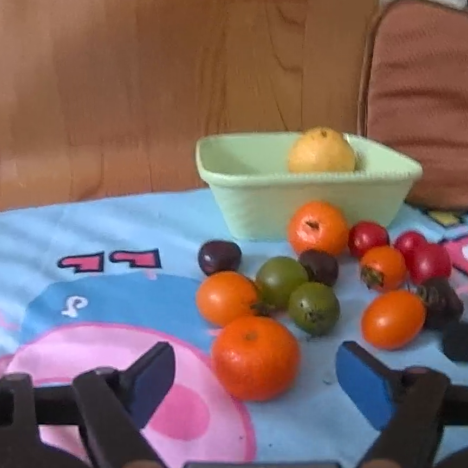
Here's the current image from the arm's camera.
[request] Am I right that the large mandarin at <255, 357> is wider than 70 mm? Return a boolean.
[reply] False
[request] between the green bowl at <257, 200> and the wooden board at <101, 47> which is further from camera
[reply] wooden board
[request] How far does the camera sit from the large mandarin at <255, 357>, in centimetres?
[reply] 16.1
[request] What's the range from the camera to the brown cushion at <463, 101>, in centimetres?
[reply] 45.3
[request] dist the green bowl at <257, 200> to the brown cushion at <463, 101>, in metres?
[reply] 0.363
